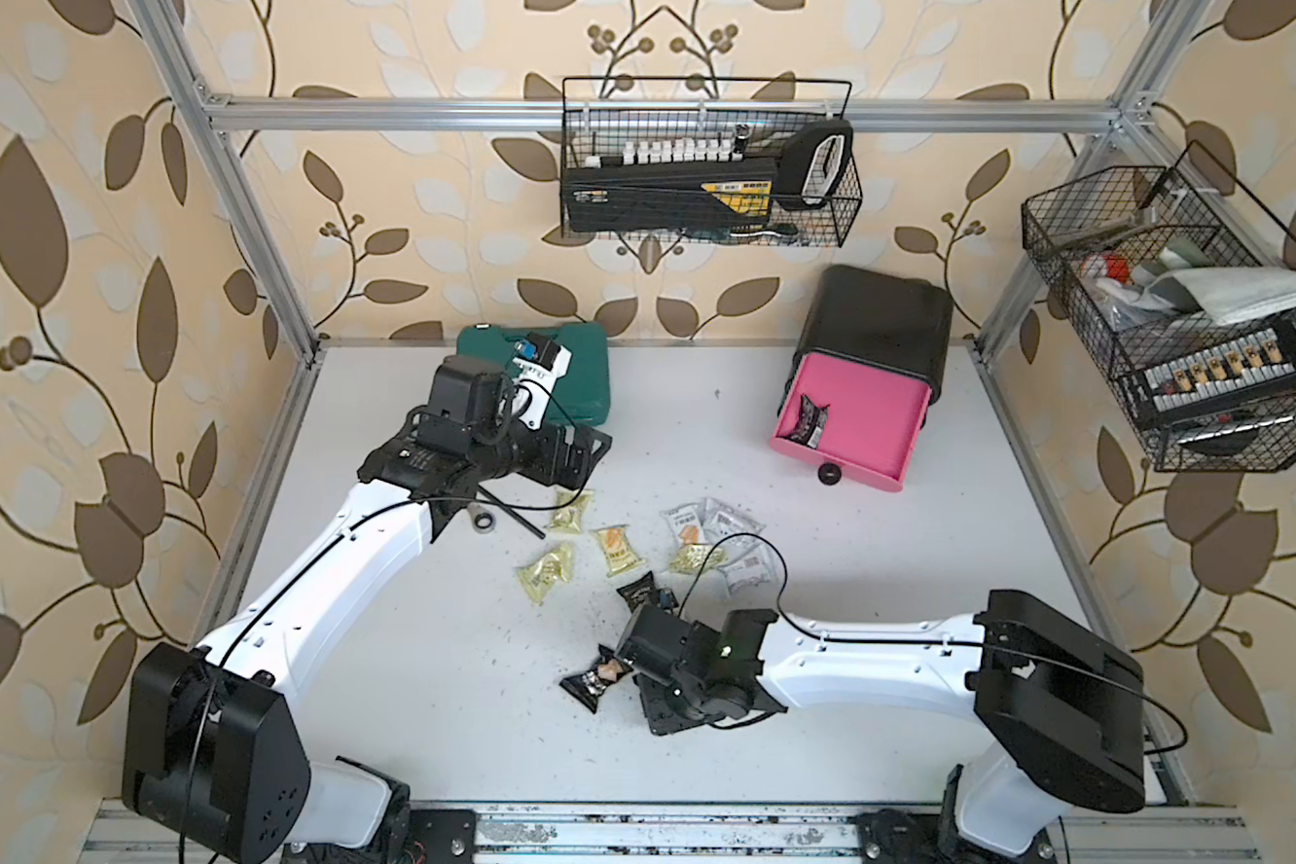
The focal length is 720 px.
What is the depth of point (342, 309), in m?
1.225
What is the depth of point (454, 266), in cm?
114.1
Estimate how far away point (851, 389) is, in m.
0.978
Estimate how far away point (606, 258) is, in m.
1.133
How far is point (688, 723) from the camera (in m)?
0.751
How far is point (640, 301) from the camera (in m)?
1.209
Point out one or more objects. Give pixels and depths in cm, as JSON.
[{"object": "black tool box in basket", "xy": [649, 186], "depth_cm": 83.4}, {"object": "white cookie packet orange print", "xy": [686, 521], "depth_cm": 99.3}]
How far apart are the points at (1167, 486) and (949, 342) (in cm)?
31.0
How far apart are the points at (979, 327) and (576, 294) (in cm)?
70.1
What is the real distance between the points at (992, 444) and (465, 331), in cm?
85.6
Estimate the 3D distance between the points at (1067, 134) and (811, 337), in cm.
43.4
